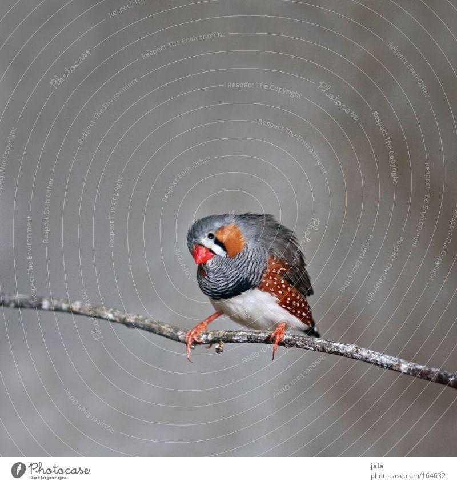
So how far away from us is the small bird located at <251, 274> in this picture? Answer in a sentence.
The camera sees the small bird located at <251, 274> at a depth of 14.7 inches.
